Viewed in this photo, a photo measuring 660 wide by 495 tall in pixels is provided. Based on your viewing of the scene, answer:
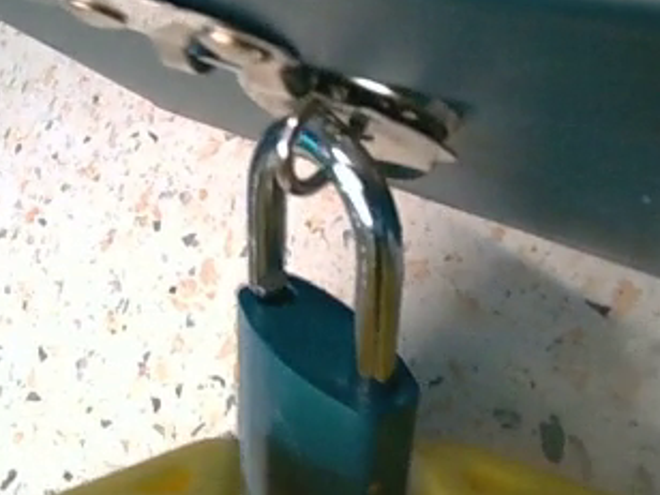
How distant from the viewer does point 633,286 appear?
98 mm

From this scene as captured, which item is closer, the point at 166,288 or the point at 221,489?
the point at 221,489

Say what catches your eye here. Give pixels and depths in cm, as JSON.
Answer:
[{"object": "padlock", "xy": [322, 418], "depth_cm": 8.0}, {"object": "hasp", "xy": [266, 65], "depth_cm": 6.5}]

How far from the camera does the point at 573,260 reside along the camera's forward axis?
0.10 meters

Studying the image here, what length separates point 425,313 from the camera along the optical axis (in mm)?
112

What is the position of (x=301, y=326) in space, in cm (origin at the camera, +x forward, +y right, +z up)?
(8.3, -0.3, -0.8)

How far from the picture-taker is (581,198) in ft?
0.25

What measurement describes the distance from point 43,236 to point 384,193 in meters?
0.11

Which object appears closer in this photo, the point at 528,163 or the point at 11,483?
the point at 528,163

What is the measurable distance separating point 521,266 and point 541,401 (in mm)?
17

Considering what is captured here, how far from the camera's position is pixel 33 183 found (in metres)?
0.17

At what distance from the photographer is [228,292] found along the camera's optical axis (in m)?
0.13

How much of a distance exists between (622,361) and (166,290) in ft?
0.24

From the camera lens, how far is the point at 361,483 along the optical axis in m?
0.08

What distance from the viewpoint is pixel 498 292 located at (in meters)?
0.11

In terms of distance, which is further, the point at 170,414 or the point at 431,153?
the point at 170,414

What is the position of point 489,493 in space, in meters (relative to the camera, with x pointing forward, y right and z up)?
(0.079, 0.014, -0.022)

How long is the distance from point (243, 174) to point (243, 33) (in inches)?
2.92
